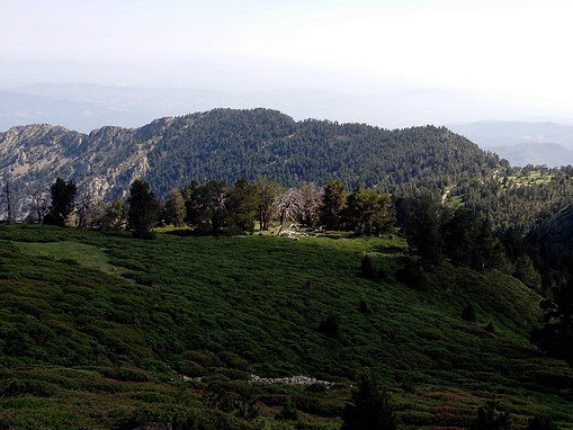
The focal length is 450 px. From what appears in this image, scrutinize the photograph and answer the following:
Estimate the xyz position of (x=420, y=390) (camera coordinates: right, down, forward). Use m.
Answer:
(11.09, 14.60, 38.21)

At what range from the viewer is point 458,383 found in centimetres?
4398

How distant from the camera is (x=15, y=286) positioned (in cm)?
3995

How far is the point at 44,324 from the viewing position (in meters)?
33.2

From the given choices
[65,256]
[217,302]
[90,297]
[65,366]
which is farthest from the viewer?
[65,256]

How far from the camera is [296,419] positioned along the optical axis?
24697 millimetres

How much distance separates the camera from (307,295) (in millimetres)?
61529

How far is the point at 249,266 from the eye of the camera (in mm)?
73385

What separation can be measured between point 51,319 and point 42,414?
63.5 ft

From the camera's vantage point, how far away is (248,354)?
40197mm

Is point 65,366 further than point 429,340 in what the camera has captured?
No

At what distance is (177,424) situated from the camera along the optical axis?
18279mm

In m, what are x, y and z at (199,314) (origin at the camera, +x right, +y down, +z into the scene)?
(-8.87, 10.23, 45.62)

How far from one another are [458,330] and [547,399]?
21207 mm

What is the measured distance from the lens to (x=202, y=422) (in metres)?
18.5

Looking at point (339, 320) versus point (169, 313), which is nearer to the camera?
point (169, 313)

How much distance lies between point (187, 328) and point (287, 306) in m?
16.6

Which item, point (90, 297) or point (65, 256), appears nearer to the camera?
point (90, 297)

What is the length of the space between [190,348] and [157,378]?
29.1 feet

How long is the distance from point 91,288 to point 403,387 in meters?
31.3

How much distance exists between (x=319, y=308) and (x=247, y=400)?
107 feet

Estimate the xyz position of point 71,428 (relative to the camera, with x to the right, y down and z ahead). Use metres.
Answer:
(-8.22, 8.17, 16.80)

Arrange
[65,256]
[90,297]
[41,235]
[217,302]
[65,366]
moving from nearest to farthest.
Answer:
[65,366] < [90,297] < [217,302] < [65,256] < [41,235]
